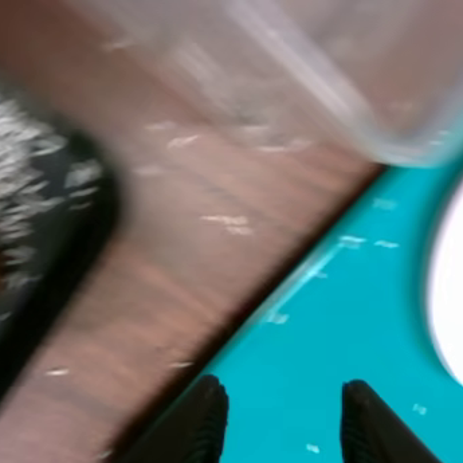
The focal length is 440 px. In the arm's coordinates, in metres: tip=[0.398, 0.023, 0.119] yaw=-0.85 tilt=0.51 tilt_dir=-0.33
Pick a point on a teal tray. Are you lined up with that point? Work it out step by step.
Teal tray: pixel (334, 330)
Spot straight below the gripper: (165, 262)
Gap right in the image ≈ 0.094 m
Gap up in the image ≈ -0.051 m
Image right, in the arm's axes = (cos(yaw), sin(yaw)) = (cos(-0.85), sin(-0.85)) = (0.660, -0.751)
Image up, in the arm's axes = (-sin(yaw), cos(yaw)) = (0.751, 0.660)
Move = gap right · image right + gap up · image up = 0.094 · (0.660, -0.751) + (-0.051) · (0.751, 0.660) = (0.024, -0.104) m
Target = tip + move = (0.398, 0.023) + (0.024, -0.104) = (0.422, -0.081) m
Distance to move = √(0.024² + (-0.104)²) = 0.107 m
Lined up (within 0.02 m)? 0.107 ≥ 0.02, so no
